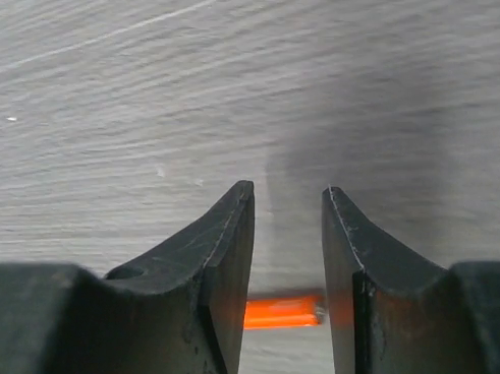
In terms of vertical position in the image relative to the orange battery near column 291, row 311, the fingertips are further up.
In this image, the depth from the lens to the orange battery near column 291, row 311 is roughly 6.4 inches.
